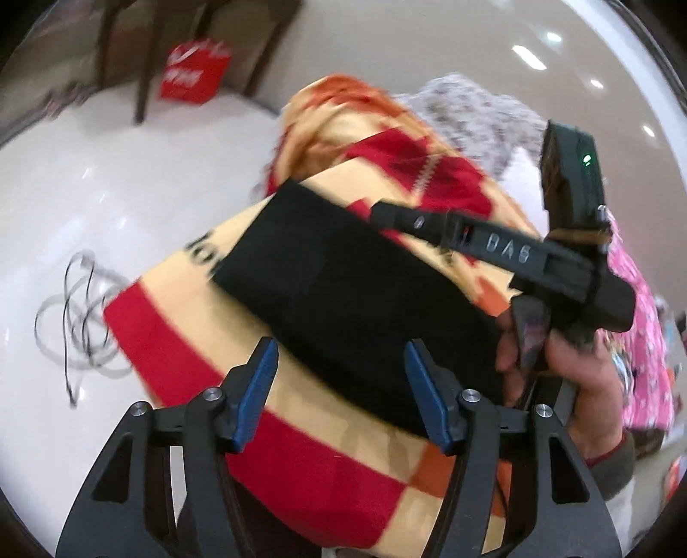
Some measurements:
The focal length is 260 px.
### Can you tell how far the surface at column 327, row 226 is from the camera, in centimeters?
21 centimeters.

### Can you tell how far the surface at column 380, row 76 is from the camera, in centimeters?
104 centimeters.

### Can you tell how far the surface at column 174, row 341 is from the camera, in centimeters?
13 centimeters.

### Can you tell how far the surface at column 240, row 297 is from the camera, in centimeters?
15 centimeters.

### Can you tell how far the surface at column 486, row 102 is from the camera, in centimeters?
73 centimeters.

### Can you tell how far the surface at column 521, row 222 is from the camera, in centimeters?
47 centimeters.

